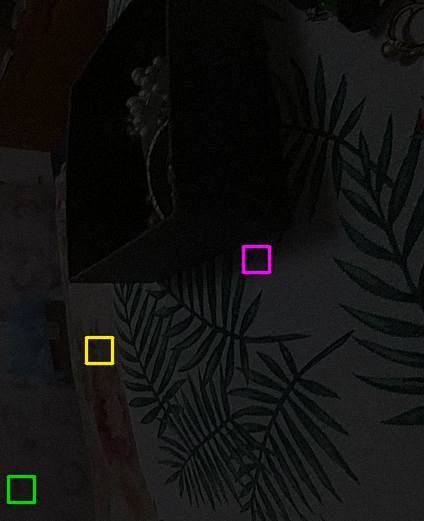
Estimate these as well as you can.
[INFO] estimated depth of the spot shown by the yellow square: 1159 mm
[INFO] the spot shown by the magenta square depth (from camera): 203 mm
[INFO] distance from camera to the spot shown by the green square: 1676 mm
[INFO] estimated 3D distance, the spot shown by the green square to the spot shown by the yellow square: 1090 mm
